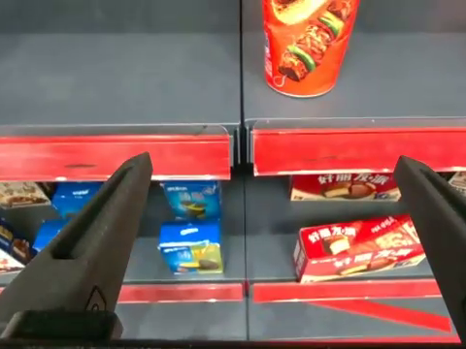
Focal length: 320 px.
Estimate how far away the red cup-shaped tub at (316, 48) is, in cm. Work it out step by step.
Actual size ≈ 7.1 cm
Opposite edges: (267, 48), (346, 48)
Size in pixels = 346 - 267 = 79 px
Distance from the camera = focal length × actual size / size in pixels = 320 × 7.1 / 79 = 28.8 cm
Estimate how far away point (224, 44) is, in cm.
33.6
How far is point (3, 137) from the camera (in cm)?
27.7
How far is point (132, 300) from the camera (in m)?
0.598
